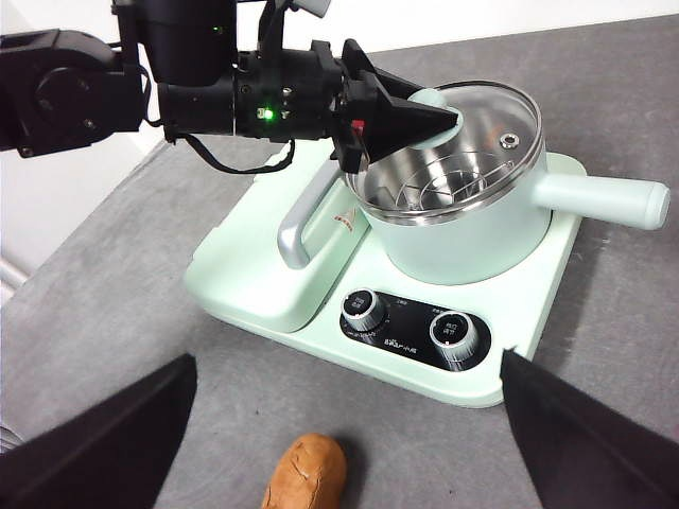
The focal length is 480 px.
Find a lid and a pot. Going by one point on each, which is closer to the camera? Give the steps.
Lid: pixel (414, 186), depth ≈ 41.6 cm
Pot: pixel (458, 209), depth ≈ 34.1 cm
Depths: 34.1 < 41.6
Closer to the camera: pot
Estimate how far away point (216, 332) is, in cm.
55.9
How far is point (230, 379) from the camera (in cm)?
50.7
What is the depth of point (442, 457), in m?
0.374
